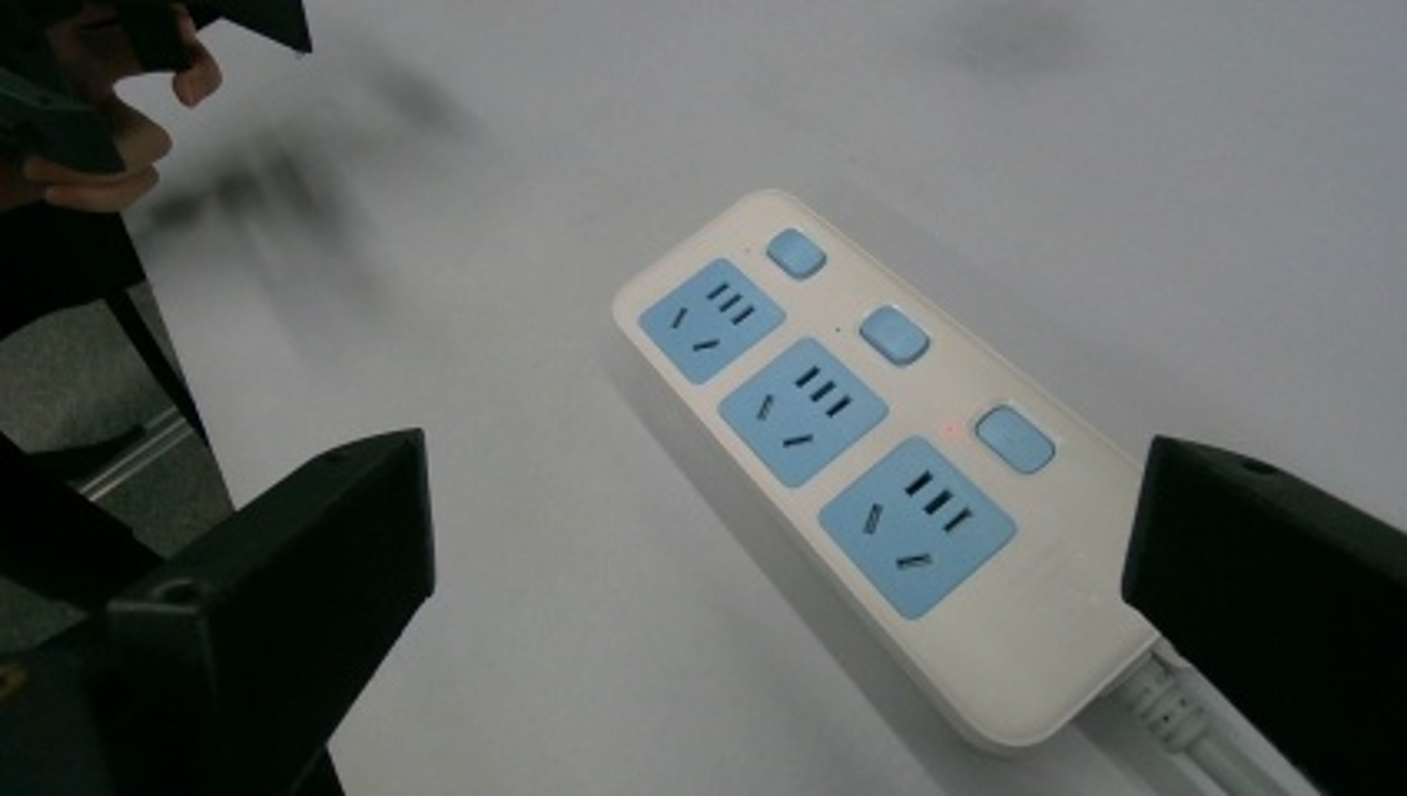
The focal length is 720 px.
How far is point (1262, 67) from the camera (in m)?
0.244
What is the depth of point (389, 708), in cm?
21.2
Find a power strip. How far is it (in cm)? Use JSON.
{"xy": [950, 489], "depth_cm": 17.3}
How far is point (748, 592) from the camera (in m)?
0.202
